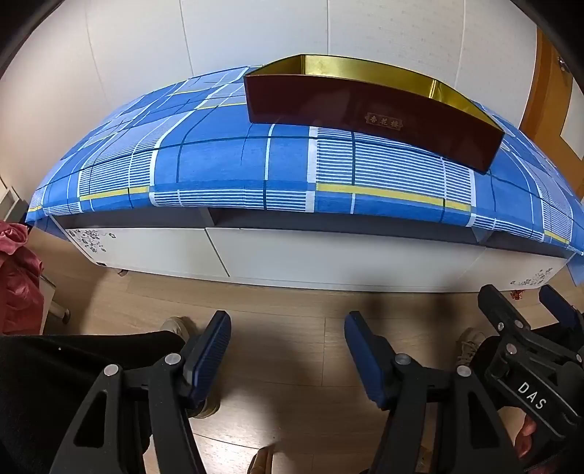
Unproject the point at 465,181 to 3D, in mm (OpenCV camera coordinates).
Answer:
(210, -84, 194)

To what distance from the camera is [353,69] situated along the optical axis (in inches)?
12.28

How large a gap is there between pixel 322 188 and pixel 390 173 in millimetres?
74

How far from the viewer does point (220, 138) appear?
22.5 centimetres

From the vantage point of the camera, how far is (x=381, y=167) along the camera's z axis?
0.670 feet

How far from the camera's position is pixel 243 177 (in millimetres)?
225

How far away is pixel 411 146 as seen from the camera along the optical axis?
0.653 feet

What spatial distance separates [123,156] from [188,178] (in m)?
0.141

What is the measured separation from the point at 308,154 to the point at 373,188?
0.074m

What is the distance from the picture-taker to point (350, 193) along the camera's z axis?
214 millimetres

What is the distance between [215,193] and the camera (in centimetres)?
23.7

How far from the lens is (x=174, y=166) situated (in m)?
0.236

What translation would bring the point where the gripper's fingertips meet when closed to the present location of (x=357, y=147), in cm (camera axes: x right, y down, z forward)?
(7.2, -14.1, 7.2)

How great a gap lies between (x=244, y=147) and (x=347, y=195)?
0.119 metres

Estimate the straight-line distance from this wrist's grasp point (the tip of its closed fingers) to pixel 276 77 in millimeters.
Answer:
205

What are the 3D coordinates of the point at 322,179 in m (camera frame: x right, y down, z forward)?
(0.034, -0.072, 0.214)

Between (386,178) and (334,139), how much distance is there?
66 mm

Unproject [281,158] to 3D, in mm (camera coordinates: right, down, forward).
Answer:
(-6, -95, 212)

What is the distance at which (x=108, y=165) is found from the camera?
0.251 metres

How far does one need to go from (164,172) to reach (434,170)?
31.8 cm
